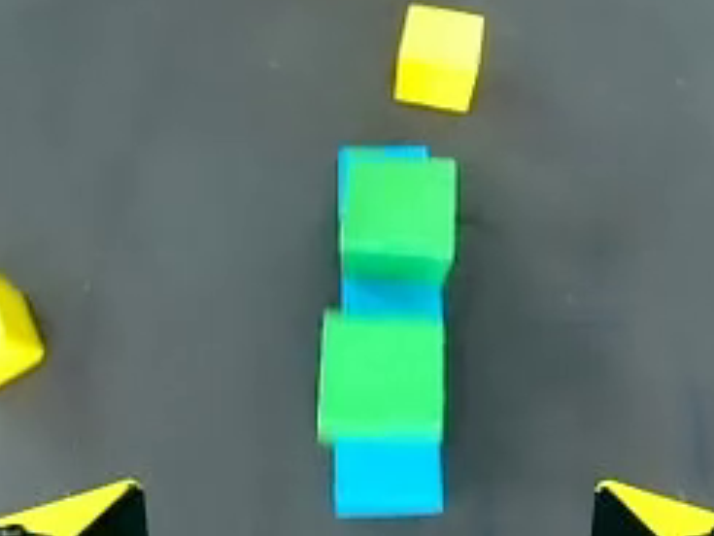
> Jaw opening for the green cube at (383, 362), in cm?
2.9 cm
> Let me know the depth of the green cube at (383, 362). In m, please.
0.149 m
